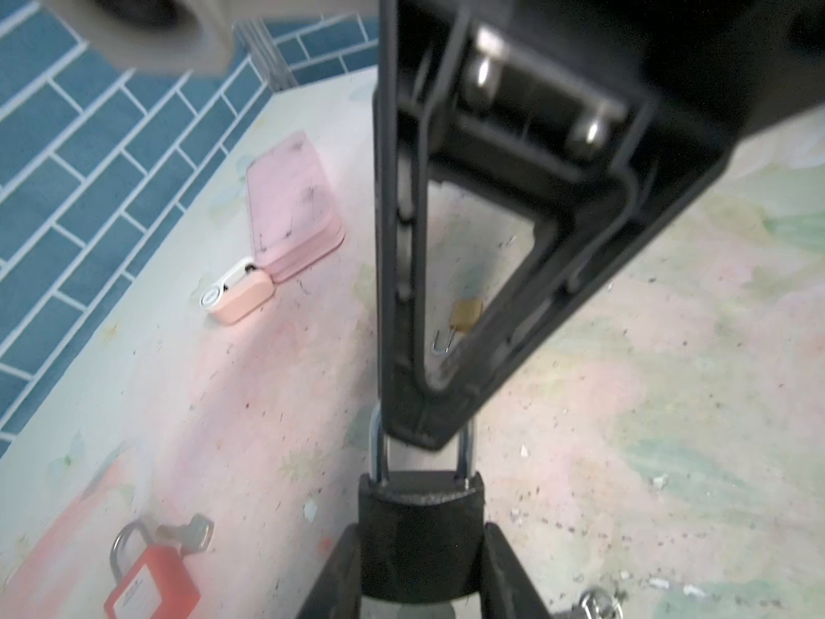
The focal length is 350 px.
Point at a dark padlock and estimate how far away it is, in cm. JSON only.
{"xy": [420, 519], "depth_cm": 8.4}
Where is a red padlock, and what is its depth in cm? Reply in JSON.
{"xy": [155, 591], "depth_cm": 21.0}
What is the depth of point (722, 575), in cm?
14.5
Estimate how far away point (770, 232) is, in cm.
20.5
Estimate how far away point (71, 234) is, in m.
0.428
